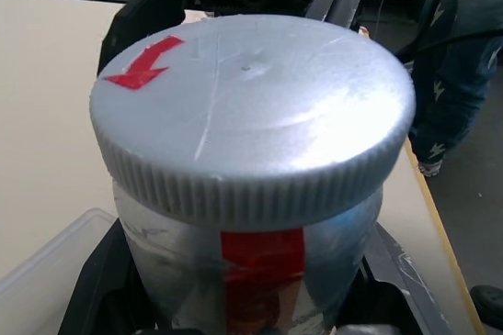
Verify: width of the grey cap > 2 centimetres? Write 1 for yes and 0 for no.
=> 1
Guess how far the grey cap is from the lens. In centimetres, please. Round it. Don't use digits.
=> six centimetres
